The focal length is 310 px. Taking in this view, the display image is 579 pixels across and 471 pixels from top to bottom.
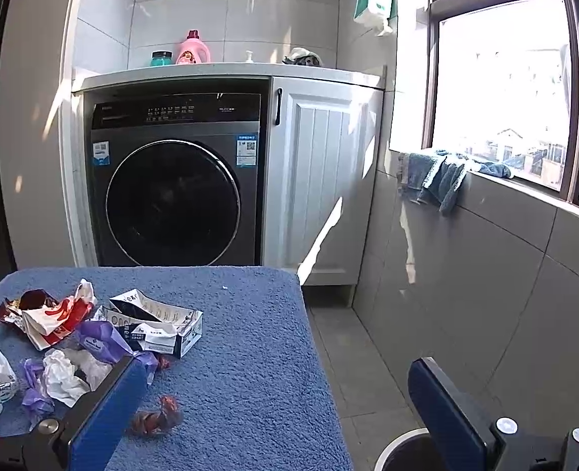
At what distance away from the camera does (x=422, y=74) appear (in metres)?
0.928

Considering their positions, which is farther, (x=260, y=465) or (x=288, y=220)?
(x=288, y=220)

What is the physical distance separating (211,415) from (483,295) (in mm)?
583

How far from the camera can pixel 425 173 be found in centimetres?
78.1

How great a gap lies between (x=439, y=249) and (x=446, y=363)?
0.291 m

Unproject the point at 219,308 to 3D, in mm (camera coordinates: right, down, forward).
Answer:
(-101, 104, 434)

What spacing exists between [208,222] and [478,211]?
809 mm

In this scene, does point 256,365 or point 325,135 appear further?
point 325,135

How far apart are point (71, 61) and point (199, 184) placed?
66.9 centimetres

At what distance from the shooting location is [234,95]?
934mm

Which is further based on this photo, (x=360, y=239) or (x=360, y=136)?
(x=360, y=239)

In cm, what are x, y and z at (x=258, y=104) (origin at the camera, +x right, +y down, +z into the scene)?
(-9.9, -43.2, 96.0)

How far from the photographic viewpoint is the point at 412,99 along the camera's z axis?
0.957 metres

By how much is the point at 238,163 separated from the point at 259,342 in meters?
0.734

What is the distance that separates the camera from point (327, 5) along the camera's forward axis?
1.375 meters

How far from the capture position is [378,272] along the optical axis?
1.093 meters

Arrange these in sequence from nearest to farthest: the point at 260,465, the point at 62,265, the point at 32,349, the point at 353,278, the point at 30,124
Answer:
the point at 260,465, the point at 32,349, the point at 30,124, the point at 62,265, the point at 353,278

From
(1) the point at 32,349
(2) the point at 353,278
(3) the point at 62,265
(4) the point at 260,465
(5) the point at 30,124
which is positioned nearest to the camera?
(4) the point at 260,465

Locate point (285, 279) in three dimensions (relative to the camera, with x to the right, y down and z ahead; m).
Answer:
(-0.007, 0.074, 0.523)

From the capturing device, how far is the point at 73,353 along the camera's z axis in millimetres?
268

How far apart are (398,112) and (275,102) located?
41.4 cm

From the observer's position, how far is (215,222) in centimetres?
103.2

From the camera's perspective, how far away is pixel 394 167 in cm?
98.9
